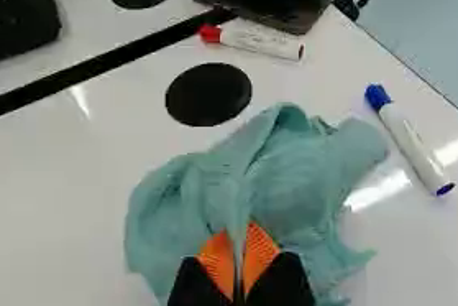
In the camera image, the black disc at (x=207, y=94) is present on which side of the blue-capped marker at (x=411, y=145): left or right?
left
Drag the blue-capped marker at (x=411, y=145) horizontally toward the nearest side edge of the frame. Which of its sides is at the back, left or right?
left
